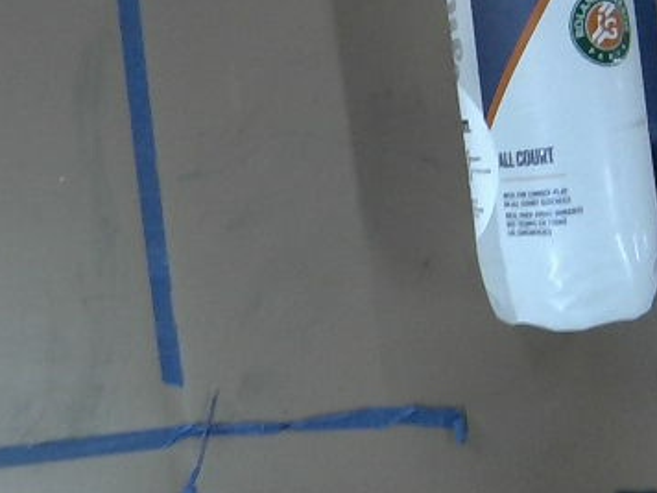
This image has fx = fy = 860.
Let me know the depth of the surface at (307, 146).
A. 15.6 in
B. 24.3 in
A. 15.6 in

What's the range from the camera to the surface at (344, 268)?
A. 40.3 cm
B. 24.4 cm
A. 40.3 cm

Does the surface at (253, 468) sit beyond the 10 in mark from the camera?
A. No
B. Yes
B. Yes

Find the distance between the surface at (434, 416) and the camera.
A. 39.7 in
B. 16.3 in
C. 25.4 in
B. 16.3 in

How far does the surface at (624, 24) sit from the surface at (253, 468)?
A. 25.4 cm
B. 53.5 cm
A. 25.4 cm

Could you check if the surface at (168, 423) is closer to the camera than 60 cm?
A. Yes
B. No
A. Yes

